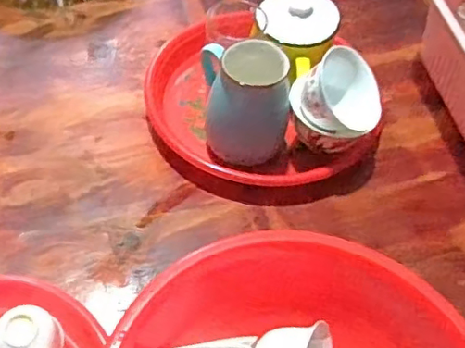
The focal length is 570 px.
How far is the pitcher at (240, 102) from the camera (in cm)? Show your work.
Edge pixels: (246, 39), (246, 166)
True size: about 12.8 cm
Size in the image = 166 - 39 = 127 px
Depth = focal length * true size / size in the image = 570 * 12.8 / 127 = 57.4 cm
